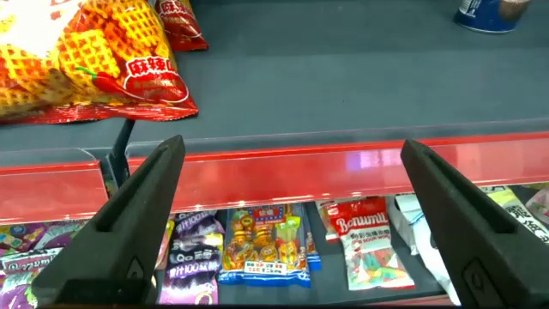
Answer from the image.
is the camera less than 4cm away from the spot at pixel (114, 225)
Yes or no?
No.
What's the depth of the spot at pixel (208, 249) in this frame (cm)? Just the number.
53.0
Judging from the image, how far is the spot at pixel (480, 223) from the spot at pixel (114, 225) (cm)? Just the number.
10.4
Would you say the spot at pixel (455, 242) is behind the spot at pixel (400, 188), depth-wise, from the camera's view? Yes or no?
No.
Has the spot at pixel (61, 76) got more than 11cm of space between it and the camera? Yes or no?
Yes.
If I drew a straight line from the spot at pixel (455, 242) to the spot at pixel (208, 249), how long would it be (cm)? Just the number.
49.8
Depth reading at the spot at pixel (480, 223) (cm)? Just the number.
7.9
